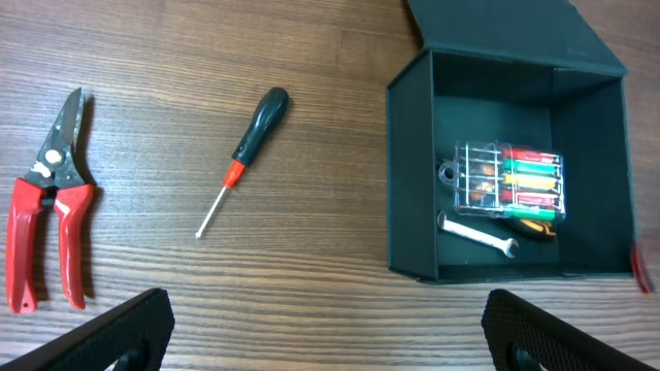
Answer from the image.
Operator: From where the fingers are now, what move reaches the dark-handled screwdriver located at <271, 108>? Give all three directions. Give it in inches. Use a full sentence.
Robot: Reaching the dark-handled screwdriver located at <271, 108> means the fingers travel 2.0 inches to the left, 0.2 inches up and 8.5 inches forward.
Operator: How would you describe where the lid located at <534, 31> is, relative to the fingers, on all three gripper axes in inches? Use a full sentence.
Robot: Expressed in the hand's own frame, the displacement to the lid located at <534, 31> is 7.3 inches to the right, 2.6 inches up and 10.3 inches forward.
